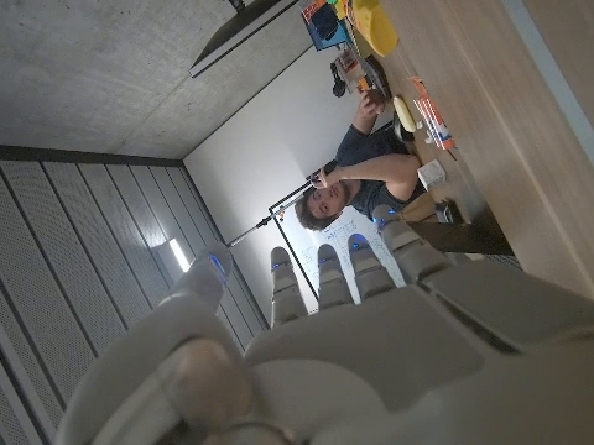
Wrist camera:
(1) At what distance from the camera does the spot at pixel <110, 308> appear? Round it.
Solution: Estimated at 133 centimeters.
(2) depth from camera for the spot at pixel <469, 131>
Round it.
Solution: 41 centimeters from the camera.
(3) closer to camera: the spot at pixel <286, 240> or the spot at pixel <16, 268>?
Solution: Should be the spot at pixel <16, 268>.
